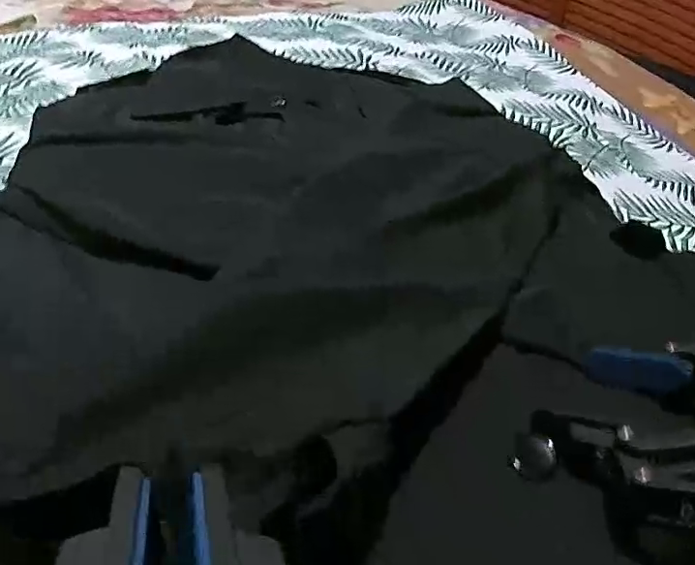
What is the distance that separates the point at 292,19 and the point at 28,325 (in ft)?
2.615

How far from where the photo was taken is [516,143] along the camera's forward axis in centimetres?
45.2

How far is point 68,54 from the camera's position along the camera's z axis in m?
0.655

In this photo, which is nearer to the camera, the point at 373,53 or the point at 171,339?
the point at 171,339

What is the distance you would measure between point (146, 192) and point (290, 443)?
0.724 feet

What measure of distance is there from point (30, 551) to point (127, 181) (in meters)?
0.259

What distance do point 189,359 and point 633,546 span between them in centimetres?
18.6

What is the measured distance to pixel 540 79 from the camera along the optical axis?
2.489 ft

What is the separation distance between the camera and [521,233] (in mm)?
365

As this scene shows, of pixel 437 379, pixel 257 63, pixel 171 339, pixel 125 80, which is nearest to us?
pixel 171 339

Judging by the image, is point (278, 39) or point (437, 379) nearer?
point (437, 379)

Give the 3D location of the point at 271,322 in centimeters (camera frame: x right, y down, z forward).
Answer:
(-3.0, 1.6, 23.4)

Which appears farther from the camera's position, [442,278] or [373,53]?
[373,53]

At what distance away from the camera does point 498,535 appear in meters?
0.195

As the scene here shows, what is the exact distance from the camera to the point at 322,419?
20.5cm

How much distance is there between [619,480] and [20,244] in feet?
1.060

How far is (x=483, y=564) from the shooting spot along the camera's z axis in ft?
0.607

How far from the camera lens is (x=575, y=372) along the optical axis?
28.2 cm

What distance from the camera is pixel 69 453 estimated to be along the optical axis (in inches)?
6.52

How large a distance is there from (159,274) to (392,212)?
13.2 centimetres

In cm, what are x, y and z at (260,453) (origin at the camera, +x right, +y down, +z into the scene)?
(-2.7, 5.4, 18.3)

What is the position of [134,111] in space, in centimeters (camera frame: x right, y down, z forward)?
(-17.7, -15.1, 47.7)

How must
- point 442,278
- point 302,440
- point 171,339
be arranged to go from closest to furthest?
point 302,440
point 171,339
point 442,278
